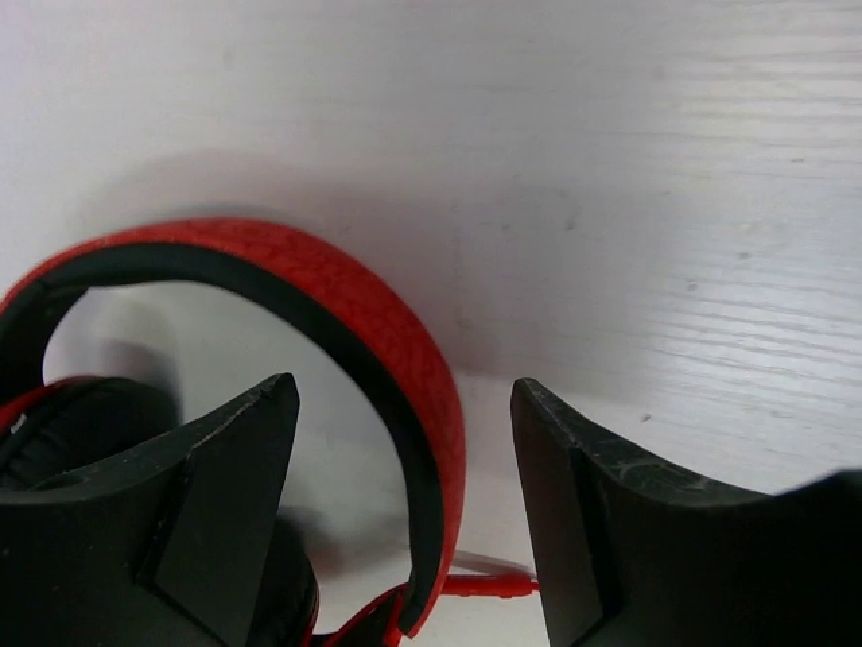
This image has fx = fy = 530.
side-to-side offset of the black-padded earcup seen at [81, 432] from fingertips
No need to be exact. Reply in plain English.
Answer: Probably 107 millimeters to the left.
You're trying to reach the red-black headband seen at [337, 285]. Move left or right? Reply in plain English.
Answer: I'd say left.
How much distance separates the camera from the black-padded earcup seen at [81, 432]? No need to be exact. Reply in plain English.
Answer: About 173 millimeters from the camera.
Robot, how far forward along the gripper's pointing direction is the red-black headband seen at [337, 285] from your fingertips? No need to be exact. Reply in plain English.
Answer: 18 millimeters forward.
